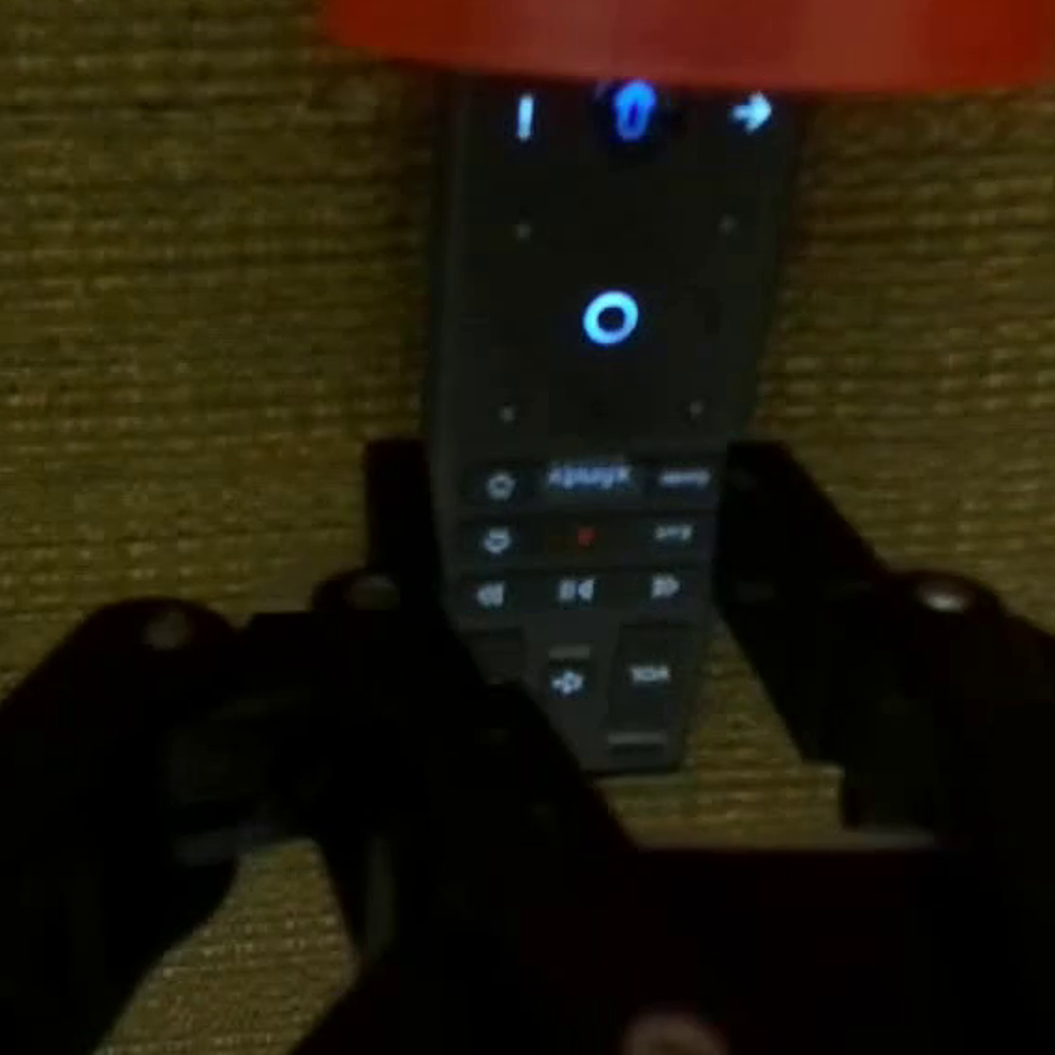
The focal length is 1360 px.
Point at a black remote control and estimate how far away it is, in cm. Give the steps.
Pixel: (609, 258)
Edge pixels: (427, 408), (737, 440)
Span in the image = √((737 − 427)² + (440 − 408)²) = 312 px
Real span ≈ 3.9 cm
Distance = focal length × real span ÷ span in the image = 1360 × 3.9 ÷ 312 = 17.0 cm
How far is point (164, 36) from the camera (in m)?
0.17
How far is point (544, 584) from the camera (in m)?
0.18
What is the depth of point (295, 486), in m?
0.20
